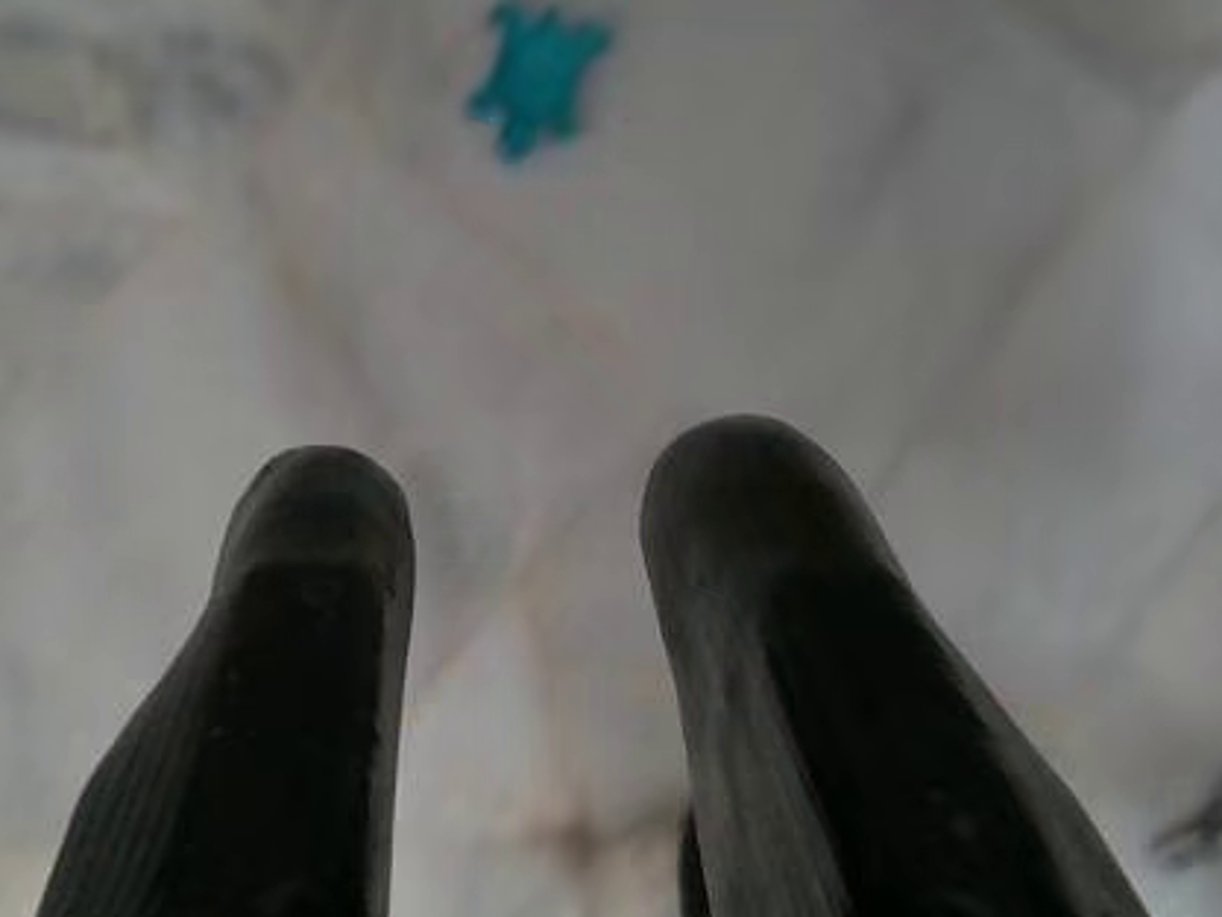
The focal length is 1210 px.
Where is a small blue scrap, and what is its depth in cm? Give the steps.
Pixel: (531, 92)
Opposite edges: (507, 159), (557, 9)
Size in pixels = √((557 − 507)² + (159 − 9)²) = 158 px
Physical size ≈ 9.3 cm
Depth = focal length × physical size ÷ size in pixels = 1210 × 9.3 ÷ 158 = 71.2 cm
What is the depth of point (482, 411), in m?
0.683
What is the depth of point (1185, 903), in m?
0.605
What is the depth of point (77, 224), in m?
0.755
